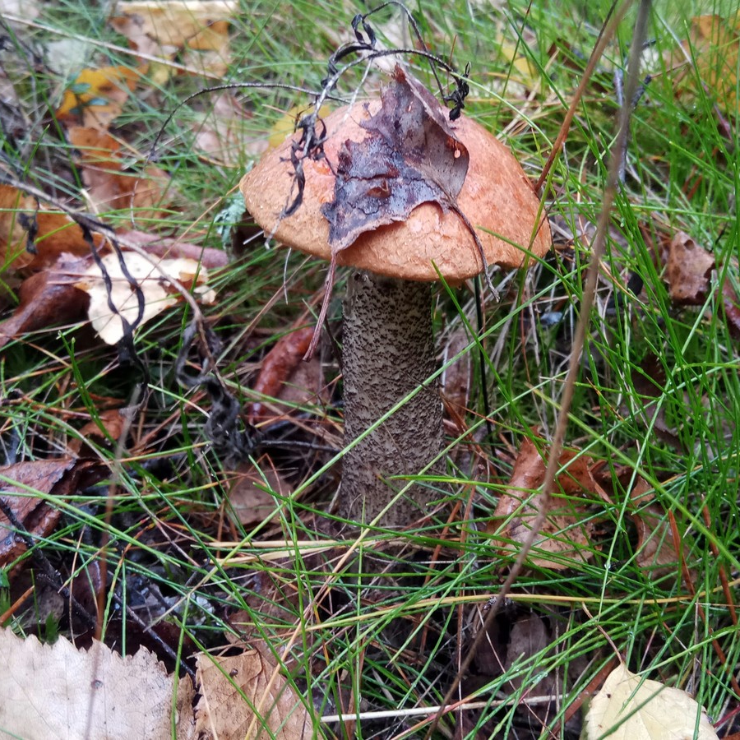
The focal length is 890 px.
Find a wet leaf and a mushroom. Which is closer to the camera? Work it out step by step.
Wet leaf: at (395, 164), depth ≈ 23.5 cm
Mushroom: at (395, 282), depth ≈ 26.8 cm
Depths: 23.5 < 26.8
Answer: wet leaf
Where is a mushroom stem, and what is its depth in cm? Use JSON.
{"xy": [378, 390], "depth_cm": 28.5}
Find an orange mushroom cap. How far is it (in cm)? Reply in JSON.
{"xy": [423, 227], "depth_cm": 22.7}
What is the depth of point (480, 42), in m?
0.406
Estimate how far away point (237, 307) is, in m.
0.359
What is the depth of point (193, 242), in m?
0.380
